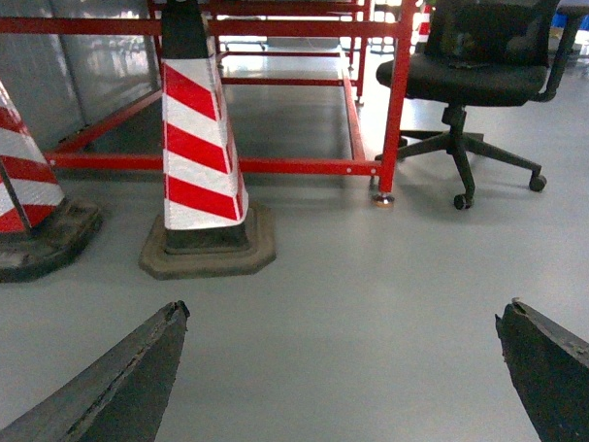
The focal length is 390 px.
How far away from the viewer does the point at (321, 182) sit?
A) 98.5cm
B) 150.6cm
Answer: B) 150.6cm
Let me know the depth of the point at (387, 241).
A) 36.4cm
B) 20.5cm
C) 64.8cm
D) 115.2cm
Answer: D) 115.2cm
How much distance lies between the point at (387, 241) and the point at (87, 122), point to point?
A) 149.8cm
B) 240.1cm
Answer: A) 149.8cm
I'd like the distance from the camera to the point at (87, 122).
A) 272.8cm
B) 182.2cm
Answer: B) 182.2cm
